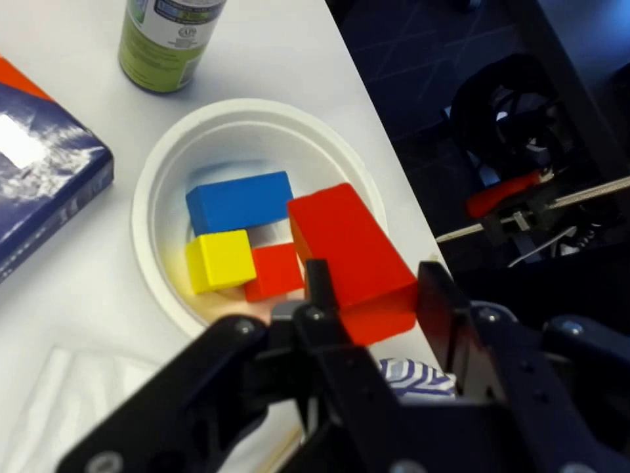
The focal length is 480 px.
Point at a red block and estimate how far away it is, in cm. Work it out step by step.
Position in the image: (340, 237)
Opposite edges: (312, 194), (399, 332)
Size in pixels = √((399 - 312)² + (332 - 194)²) = 163 px
Real size ≈ 6.5 cm
Depth = focal length · real size / size in pixels = 480 · 6.5 / 163 = 19.1 cm
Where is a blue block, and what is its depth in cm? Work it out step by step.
Position in the image: (238, 204)
Opposite edges: (189, 212), (292, 195)
Size in pixels = √((292 - 189)² + (212 - 195)²) = 104 px
Real size ≈ 6.4 cm
Depth = focal length · real size / size in pixels = 480 · 6.4 / 104 = 29.5 cm
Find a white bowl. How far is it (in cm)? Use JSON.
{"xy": [247, 136], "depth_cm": 29.1}
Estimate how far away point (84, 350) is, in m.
0.272
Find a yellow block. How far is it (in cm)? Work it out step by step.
Position in the image: (220, 265)
Opposite edges: (188, 266), (251, 254)
Size in pixels = √((251 - 188)² + (266 - 254)²) = 64 px
Real size ≈ 3.8 cm
Depth = focal length · real size / size in pixels = 480 · 3.8 / 64 = 28.5 cm
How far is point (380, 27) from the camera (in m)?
1.455
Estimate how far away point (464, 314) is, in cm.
12.9
